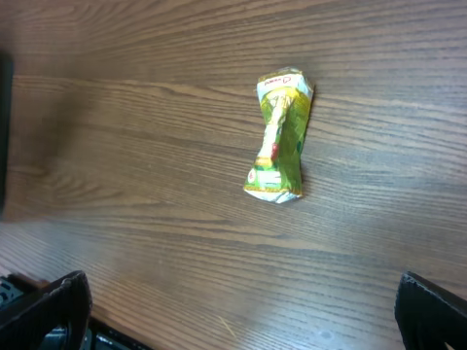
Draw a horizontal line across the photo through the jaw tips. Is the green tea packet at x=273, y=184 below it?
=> No.
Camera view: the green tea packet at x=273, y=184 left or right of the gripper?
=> Right.
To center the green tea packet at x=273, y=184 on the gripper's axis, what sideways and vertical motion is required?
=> 3.0 centimetres right; 6.6 centimetres down.
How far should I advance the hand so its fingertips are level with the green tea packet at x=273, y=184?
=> ~20.3 centimetres.
